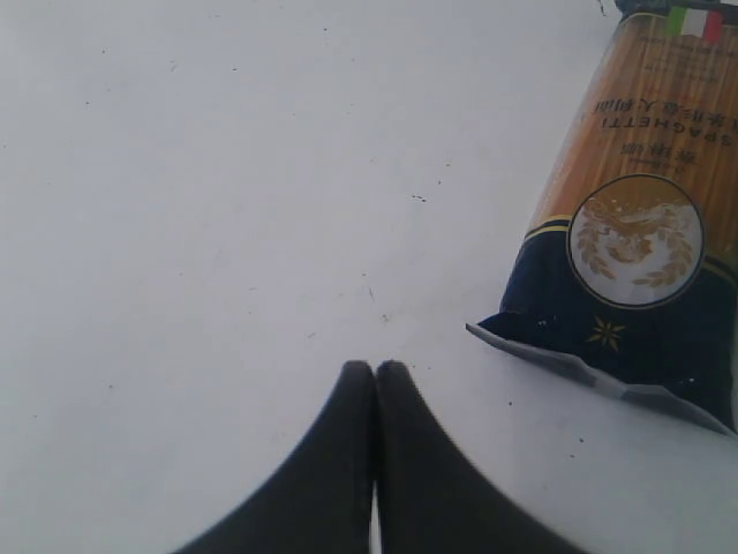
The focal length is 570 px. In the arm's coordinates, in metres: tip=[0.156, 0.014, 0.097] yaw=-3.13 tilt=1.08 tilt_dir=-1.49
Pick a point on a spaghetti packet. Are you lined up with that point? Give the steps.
Spaghetti packet: pixel (640, 221)
Spot straight below the gripper: (410, 544)
Error right in the image ≈ 0.106 m
Error up in the image ≈ 0.120 m
Image right, in the arm's axes = (cos(yaw), sin(yaw)) = (cos(-3.13), sin(-3.13)) = (-1.000, -0.012)
Image up, in the arm's axes = (-sin(yaw), cos(yaw)) = (0.012, -1.000)
Move = error right × image right + error up × image up = 0.106 × (-1.000, -0.012) + 0.120 × (0.012, -1.000) = (-0.105, -0.121) m
Goal = tip + move = (0.156, 0.014) + (-0.105, -0.121) = (0.051, -0.107) m
Length of the move = √((-0.105)² + (-0.121)²) = 0.160 m
Lined up (within 0.02 m)? 0.160 ≥ 0.02, so no
